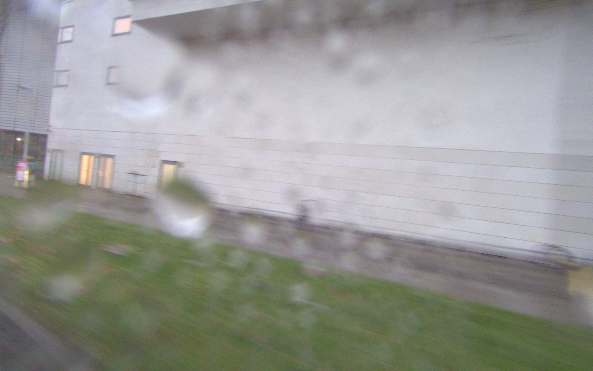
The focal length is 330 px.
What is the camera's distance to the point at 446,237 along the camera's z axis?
11.8 metres

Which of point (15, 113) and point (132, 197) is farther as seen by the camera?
point (15, 113)

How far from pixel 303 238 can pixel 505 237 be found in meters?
6.81

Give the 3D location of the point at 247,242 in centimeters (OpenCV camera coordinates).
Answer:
(-129, 143, 865)

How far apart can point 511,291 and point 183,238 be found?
22.5 ft

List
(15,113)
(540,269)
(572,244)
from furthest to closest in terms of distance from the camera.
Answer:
1. (15,113)
2. (572,244)
3. (540,269)

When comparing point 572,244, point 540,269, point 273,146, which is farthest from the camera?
point 273,146

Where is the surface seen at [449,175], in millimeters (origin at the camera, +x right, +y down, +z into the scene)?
(5515, -322, 11891)

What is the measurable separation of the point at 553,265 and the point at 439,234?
3438 millimetres

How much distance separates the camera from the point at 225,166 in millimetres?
16471

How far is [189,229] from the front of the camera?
950 cm

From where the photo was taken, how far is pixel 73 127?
22386 millimetres

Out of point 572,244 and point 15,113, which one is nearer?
point 572,244

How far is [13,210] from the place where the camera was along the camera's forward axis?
27.7ft

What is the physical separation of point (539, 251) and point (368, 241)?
17.7 ft

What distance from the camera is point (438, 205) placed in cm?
1197

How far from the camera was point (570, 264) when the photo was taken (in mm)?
8670

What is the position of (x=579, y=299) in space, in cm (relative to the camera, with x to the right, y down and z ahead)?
(290, 112, 332)

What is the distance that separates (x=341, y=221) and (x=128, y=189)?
13.1 meters

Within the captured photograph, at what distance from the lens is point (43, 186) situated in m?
19.6

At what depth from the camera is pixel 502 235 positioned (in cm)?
1102

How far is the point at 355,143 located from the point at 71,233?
1017 centimetres
